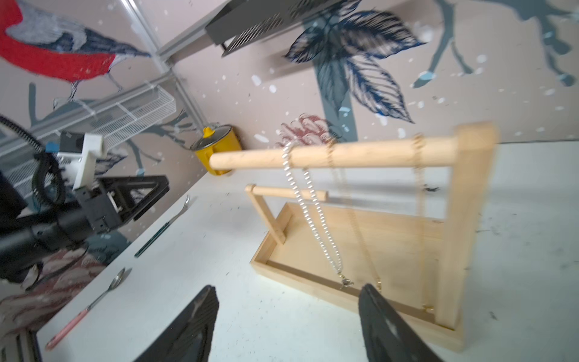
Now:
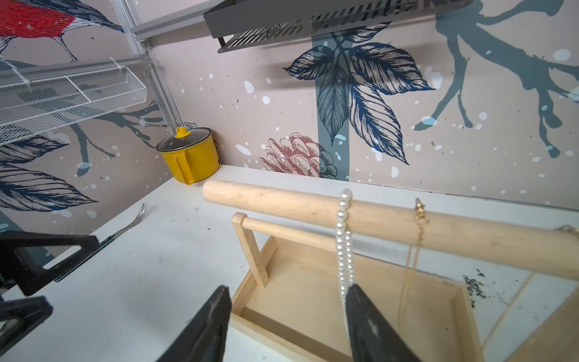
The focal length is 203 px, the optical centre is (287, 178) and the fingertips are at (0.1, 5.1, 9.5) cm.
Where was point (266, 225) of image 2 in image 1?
[270, 190]
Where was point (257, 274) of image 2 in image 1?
[274, 234]
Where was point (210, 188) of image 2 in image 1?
[213, 159]
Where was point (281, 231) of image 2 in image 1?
[281, 192]
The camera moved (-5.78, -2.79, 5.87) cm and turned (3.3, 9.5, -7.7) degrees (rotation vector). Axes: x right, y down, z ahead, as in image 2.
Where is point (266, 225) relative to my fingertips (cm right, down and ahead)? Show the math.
Same point in image 1: (270, 190)
Lens distortion: small
With the camera's turn undone = (270, 190) rotated by (-3.3, -9.5, 7.7) degrees = (233, 198)
Shift in x = 233 - 266 = -33 px
Pixels from centre = 233 - 287 = -54 px
Depth = (focal length × move right - pixels from centre × move ahead) / shift = (203 × (-5.78) - (-54) × 5.87) / (-33) = (-1173.34 - (-316.98)) / (-33) = -856.36 / (-33) = 26.0 cm
Right of the camera ≈ -2.8 cm
Down from the camera ≈ 5.6 cm
Offset = (right, down, depth) - fingertips = (-2.8, 5.6, 26.0) - (0.1, 5.1, 9.5) = (-2.9, 0.5, 16.5) cm
Between the fingers? no
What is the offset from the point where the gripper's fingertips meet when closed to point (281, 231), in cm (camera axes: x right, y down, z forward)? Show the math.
Same point in image 1: (281, 192)
Lens distortion: small
With the camera's turn undone = (281, 192) rotated by (-3.3, -9.5, 7.7) degrees = (244, 201)
Shift in x = 244 - 281 = -37 px
Pixels from centre = 244 - 287 = -43 px
Depth = (focal length × move right - pixels from centre × move ahead) / shift = (203 × (-5.78) - (-43) × 5.87) / (-37) = (-1173.34 - (-252.41)) / (-37) = -920.93 / (-37) = 24.9 cm
Right of the camera ≈ -0.8 cm
Down from the camera ≈ 6.0 cm
Offset = (right, down, depth) - fingertips = (-0.8, 6.0, 24.9) - (0.1, 5.1, 9.5) = (-0.9, 0.9, 15.4) cm
Between the fingers? no
